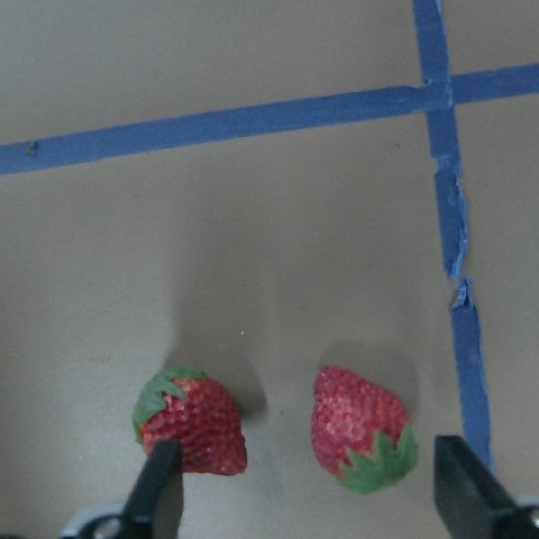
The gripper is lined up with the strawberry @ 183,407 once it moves 37 mm left and 18 mm up.
